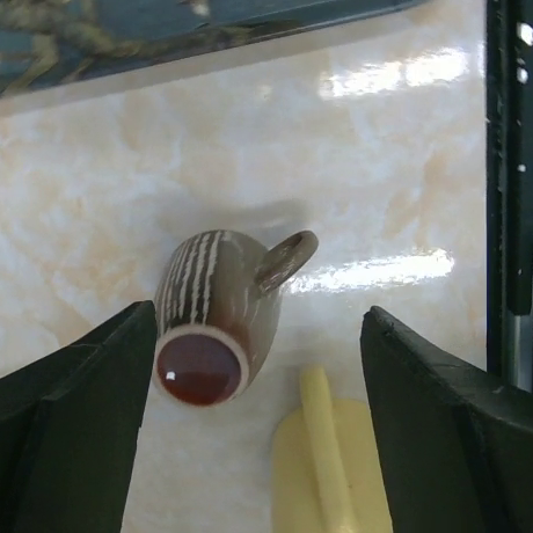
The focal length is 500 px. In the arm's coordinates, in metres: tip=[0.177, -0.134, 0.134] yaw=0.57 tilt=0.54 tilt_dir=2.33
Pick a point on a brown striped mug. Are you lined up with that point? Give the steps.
Brown striped mug: at (217, 312)
Going straight down, the gripper lands at: (280, 213)
Offset right in the picture ~ -0.019 m
Offset up in the picture ~ -0.021 m
Picture right, in the arm's axes = (cos(yaw), sin(yaw)) = (cos(0.57), sin(0.57)) = (0.842, 0.540)
Picture up, in the arm's axes = (-sin(yaw), cos(yaw)) = (-0.540, 0.842)
Move = offset right * picture right + offset up * picture up = -0.019 * (0.842, 0.540) + (-0.021) * (-0.540, 0.842) = (-0.005, -0.028) m
New position = tip + move = (0.177, -0.134) + (-0.005, -0.028) = (0.172, -0.162) m
Length of the move = sqrt((-0.005)**2 + (-0.028)**2) = 0.028 m
Lined up (within 0.02 m)? 0.028 >= 0.02, so no
